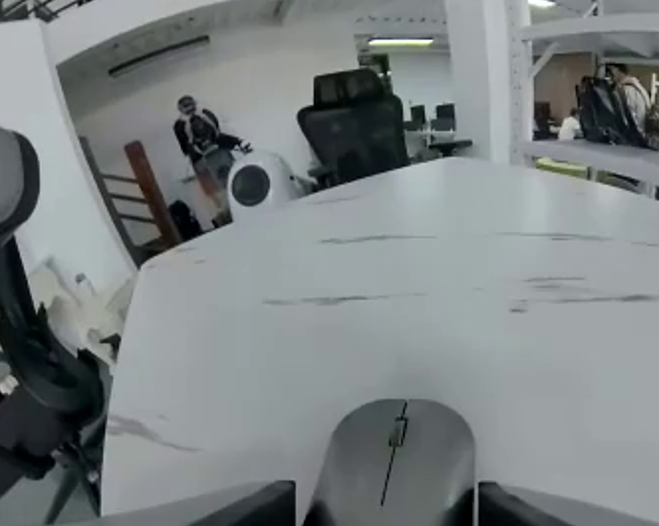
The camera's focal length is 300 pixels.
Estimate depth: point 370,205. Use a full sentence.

Point 370,205 has a depth from the camera of 0.431 m.

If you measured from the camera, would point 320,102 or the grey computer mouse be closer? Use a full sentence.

Comparing how far point 320,102 and the grey computer mouse are from the camera, the nearer is the grey computer mouse.

